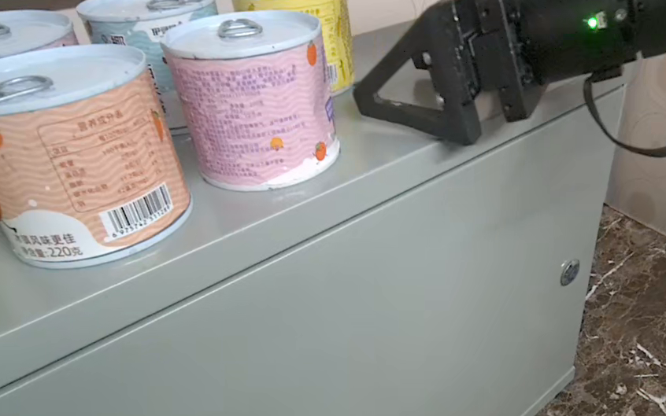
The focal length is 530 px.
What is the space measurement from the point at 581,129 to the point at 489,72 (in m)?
0.157

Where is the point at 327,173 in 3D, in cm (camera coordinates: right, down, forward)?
(0.0, -1.6, 28.5)

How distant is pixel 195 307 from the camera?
25.1 centimetres

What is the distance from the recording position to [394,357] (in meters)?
0.350

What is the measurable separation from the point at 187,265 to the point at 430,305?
0.568 ft

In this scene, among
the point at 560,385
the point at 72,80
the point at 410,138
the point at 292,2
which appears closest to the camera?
the point at 72,80

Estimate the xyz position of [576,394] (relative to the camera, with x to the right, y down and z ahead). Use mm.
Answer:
(279, 200, 548)

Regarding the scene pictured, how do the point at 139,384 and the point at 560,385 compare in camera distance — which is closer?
the point at 139,384

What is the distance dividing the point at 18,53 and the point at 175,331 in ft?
0.463

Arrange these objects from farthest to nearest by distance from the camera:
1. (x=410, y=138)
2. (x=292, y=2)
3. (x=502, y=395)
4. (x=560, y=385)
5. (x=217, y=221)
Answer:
(x=560, y=385), (x=502, y=395), (x=292, y=2), (x=410, y=138), (x=217, y=221)

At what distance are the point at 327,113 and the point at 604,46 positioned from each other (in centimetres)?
14.6

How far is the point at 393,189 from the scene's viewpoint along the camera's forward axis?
29.4 centimetres

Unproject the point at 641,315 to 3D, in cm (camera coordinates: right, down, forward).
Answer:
(41.1, 13.3, 63.1)

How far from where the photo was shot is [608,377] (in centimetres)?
55.8

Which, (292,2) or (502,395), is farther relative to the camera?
(502,395)

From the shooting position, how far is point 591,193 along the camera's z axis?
1.428ft

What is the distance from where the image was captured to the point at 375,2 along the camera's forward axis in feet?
2.069

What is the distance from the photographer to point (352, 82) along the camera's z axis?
393 millimetres

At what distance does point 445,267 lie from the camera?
1.144 feet

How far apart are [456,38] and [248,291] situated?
15.3 centimetres

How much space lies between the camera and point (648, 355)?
0.574 meters

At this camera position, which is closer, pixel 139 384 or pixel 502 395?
pixel 139 384

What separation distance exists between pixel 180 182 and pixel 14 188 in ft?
0.196
